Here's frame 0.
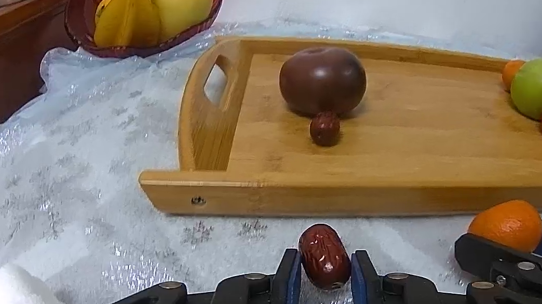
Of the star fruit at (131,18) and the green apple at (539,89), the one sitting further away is the star fruit.
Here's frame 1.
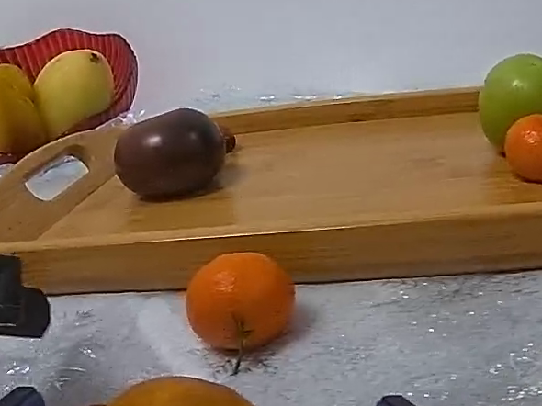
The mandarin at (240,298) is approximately 40 mm in width.
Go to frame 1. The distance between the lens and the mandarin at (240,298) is 242 mm.
